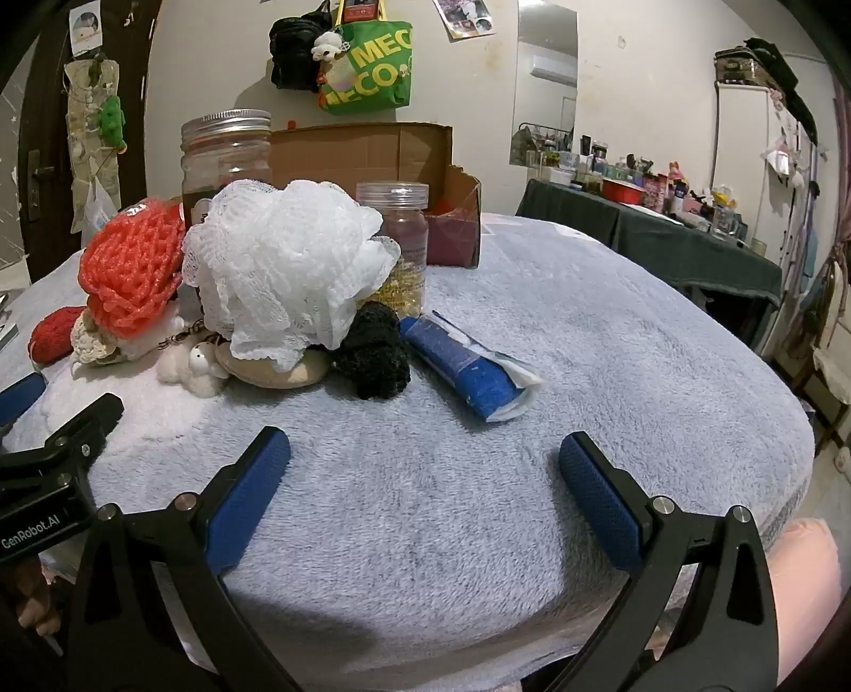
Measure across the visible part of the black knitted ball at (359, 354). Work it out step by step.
True span ≈ 2.8 cm
Edges: (334, 361), (402, 343)
Span in the image = √((402 - 334)² + (361 - 343)²) = 70 px
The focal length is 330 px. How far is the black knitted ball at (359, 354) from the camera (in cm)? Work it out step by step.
Distance from the camera = focal length × true span / span in the image = 330 × 2.8 / 70 = 13.2 cm
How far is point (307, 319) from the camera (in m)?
0.111
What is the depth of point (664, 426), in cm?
11.7
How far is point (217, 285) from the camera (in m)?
0.098
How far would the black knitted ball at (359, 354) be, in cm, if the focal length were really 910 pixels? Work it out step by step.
Distance from the camera = focal length × true span / span in the image = 910 × 2.8 / 70 = 36.4 cm
